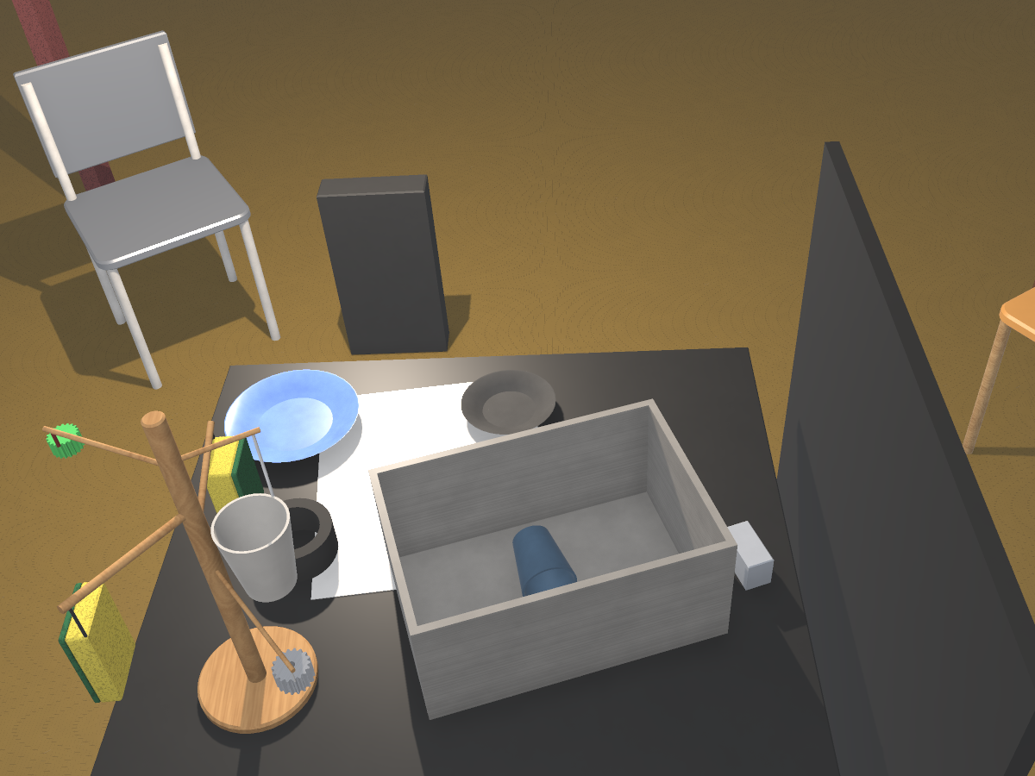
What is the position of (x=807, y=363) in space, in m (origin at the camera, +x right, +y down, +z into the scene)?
(0.448, -0.038, 1.643)

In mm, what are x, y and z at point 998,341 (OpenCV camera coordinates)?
(1130, -108, 2502)

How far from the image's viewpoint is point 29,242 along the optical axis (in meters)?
3.80

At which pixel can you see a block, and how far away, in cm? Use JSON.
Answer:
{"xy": [751, 557], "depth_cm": 134.5}

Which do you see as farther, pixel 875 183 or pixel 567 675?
pixel 875 183

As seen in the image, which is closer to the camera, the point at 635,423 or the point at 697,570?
the point at 697,570

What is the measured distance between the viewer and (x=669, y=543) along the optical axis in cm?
142.5

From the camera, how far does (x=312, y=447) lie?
1.60m

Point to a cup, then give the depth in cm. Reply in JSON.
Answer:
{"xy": [255, 531], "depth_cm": 115.7}

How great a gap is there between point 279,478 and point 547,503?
0.41m

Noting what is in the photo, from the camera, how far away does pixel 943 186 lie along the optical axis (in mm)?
3682

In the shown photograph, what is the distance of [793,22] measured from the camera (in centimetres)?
473.8

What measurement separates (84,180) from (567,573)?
3037mm

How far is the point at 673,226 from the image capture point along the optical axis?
142.14 inches

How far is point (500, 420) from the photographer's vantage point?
5.325 feet

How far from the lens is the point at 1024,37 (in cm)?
448.4

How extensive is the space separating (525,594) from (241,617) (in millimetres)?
350

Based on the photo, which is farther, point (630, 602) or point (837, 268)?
point (837, 268)

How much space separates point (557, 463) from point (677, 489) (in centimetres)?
16.3
